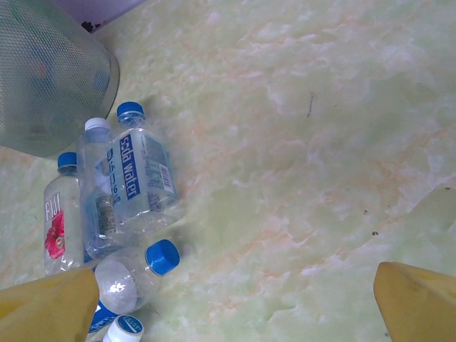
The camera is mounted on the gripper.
From the wrist camera's view, toward which side should the white-cap bottle at pixel [125, 329] be moved to get in line with the gripper?
right
The white-cap bottle at pixel [125, 329] won't move. To reach it, does the blue-labelled bottle at pixel [143, 187] go up or down in the image?
down
Gripper needs clearance from the blue-labelled bottle at pixel [143, 187]. Right or left?
right
